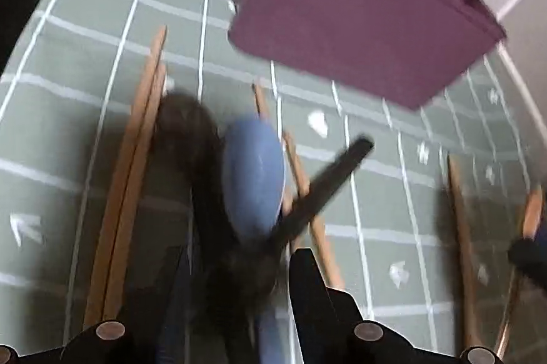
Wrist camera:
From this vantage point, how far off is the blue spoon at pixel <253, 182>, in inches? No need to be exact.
7 inches
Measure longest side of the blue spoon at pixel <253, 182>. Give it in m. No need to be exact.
0.06 meters
